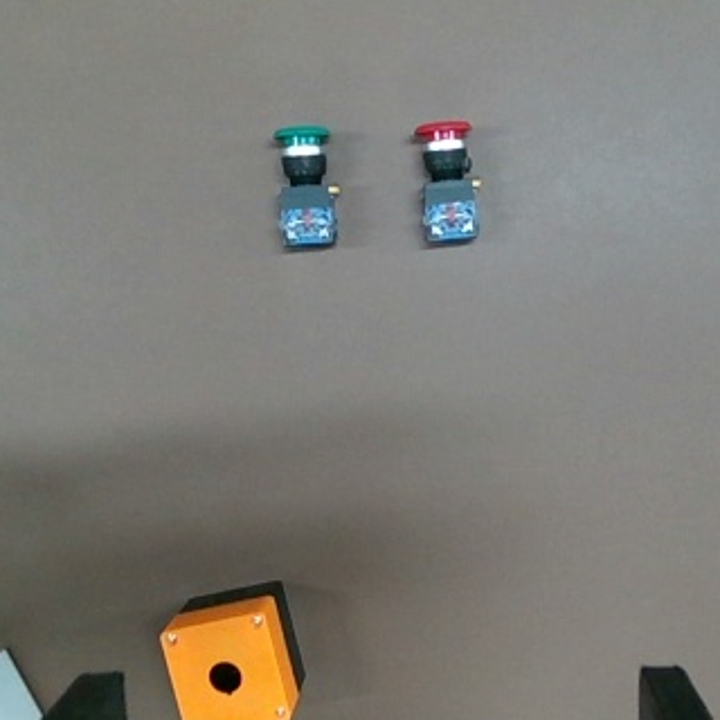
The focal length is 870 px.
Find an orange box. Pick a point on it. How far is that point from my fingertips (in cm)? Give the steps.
Where the fingertips would meet: pixel (384, 685), depth ≈ 16.4 cm
Orange box: pixel (235, 658), depth ≈ 57.6 cm
Forward = object depth - fingertip depth = 57.6 - 16.4 = 41.2 cm
Right of the fingertips ≈ -12.6 cm
Down from the fingertips ≈ 13.3 cm
Distance = sqrt(forward^2 + right^2 + down^2) = sqrt(41.2^2 + (-12.6)^2 + 13.3^2) = 45.1 cm
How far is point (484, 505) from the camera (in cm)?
62.7
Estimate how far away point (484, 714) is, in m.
0.645
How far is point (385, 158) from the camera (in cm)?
60.0
